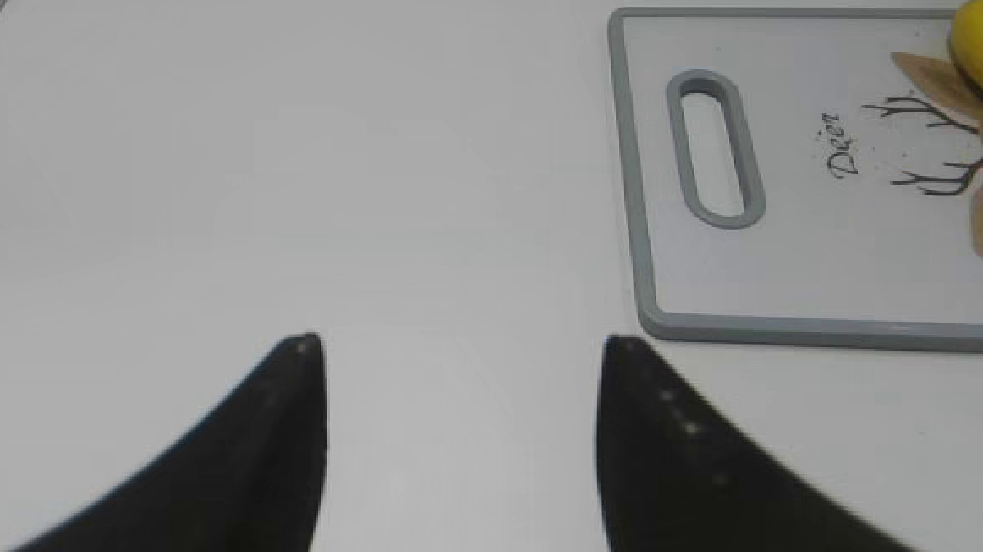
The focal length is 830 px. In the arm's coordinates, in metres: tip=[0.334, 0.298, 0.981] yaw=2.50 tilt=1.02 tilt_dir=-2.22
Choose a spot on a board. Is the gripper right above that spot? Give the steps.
Board: pixel (797, 322)
Going straight down, the gripper lands: below the image
Gap right in the image: about 0.154 m
Gap up in the image: about 0.129 m
Image right, in the arm's axes = (cos(yaw), sin(yaw)) = (cos(2.50), sin(2.50)) = (-0.801, 0.598)
Image up, in the arm's axes = (-sin(yaw), cos(yaw)) = (-0.598, -0.801)
Move = gap right * image right + gap up * image up = 0.154 * (-0.801, 0.598) + 0.129 * (-0.598, -0.801) = (-0.200, -0.011) m
New position = tip + move = (0.334, 0.298) + (-0.200, -0.011) = (0.134, 0.287) m
Distance to move = sqrt((-0.200)^2 + (-0.011)^2) = 0.200 m
Lined up (within 0.02 m)? 0.200 >= 0.02, so no
